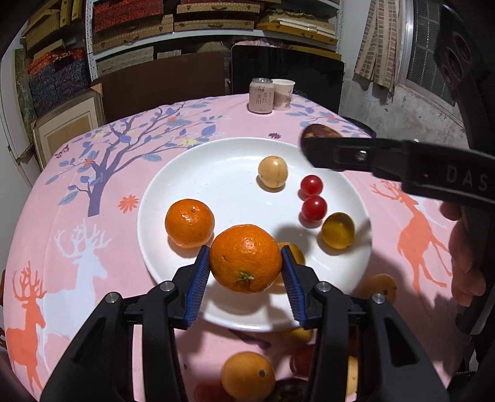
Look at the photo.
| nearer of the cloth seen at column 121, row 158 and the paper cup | cloth |
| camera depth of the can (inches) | 16 |
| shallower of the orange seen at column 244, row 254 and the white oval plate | orange |
